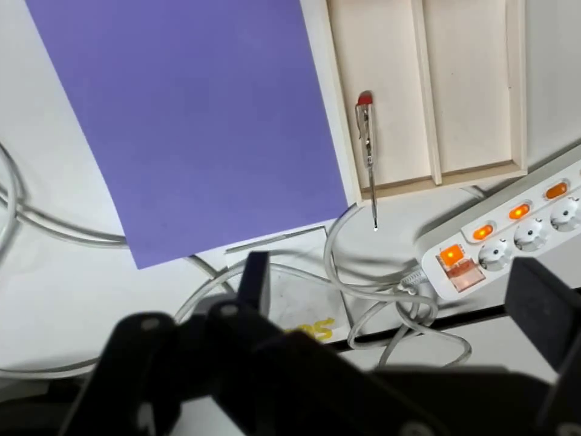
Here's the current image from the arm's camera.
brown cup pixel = Can't see any brown cup.
